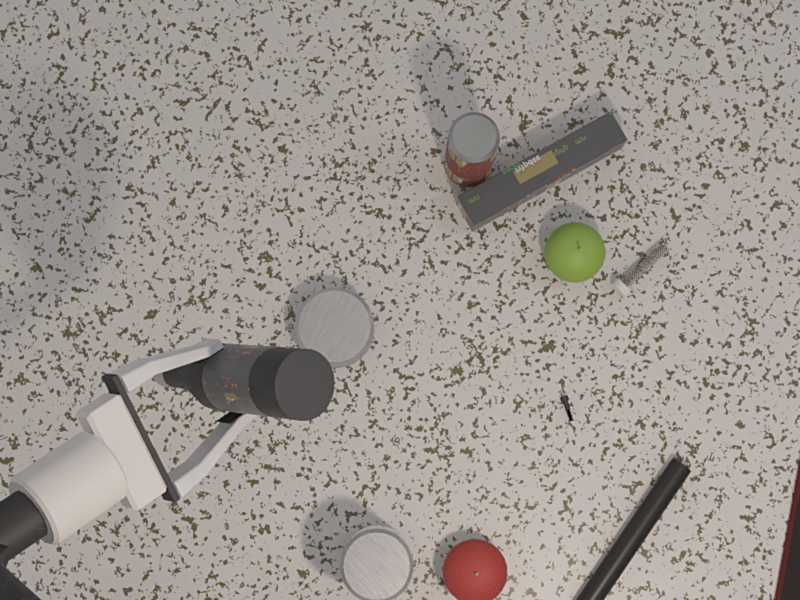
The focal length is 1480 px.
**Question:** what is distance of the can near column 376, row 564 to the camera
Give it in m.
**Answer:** ~1.48 metres

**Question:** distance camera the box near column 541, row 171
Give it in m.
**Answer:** ~1.59 metres

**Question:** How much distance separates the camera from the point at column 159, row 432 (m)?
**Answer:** ~1.60 metres

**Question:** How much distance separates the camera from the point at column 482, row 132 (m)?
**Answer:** ~1.51 metres

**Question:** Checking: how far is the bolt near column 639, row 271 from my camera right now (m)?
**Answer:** ~1.61 metres

